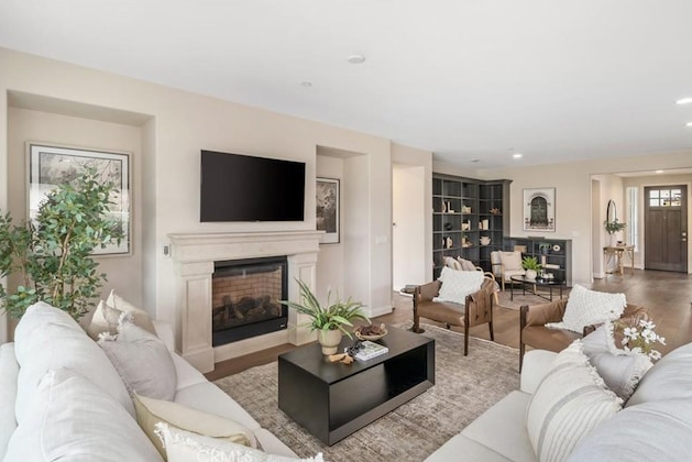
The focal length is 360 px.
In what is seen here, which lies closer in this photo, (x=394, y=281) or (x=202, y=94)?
(x=202, y=94)

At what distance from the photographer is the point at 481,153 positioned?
654 centimetres

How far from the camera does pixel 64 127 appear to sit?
323 cm

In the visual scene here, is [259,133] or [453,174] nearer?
[259,133]

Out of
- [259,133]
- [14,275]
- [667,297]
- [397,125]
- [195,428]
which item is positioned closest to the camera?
[195,428]

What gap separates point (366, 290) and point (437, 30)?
3.69m

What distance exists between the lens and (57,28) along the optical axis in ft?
7.68

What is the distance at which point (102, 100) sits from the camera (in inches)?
118

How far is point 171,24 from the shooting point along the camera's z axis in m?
2.28

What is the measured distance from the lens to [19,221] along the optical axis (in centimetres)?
296

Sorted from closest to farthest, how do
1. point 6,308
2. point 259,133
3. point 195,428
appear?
1. point 195,428
2. point 6,308
3. point 259,133

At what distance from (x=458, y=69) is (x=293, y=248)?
2421mm

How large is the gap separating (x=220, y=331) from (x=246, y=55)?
102 inches

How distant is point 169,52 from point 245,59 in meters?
0.54

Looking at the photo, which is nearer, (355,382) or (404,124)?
(355,382)

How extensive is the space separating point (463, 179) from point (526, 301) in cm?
276

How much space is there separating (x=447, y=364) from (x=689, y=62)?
3.17 meters

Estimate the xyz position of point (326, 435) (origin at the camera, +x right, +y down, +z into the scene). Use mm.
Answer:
(-123, 1284, 2262)

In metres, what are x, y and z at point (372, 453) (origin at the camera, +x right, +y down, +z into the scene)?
(0.16, 1.37, 2.20)

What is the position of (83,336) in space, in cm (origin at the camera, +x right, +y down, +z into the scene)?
(-110, 44, 152)

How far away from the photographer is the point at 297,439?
234cm

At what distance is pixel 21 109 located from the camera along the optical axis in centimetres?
303

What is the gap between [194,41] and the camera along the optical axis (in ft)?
8.14
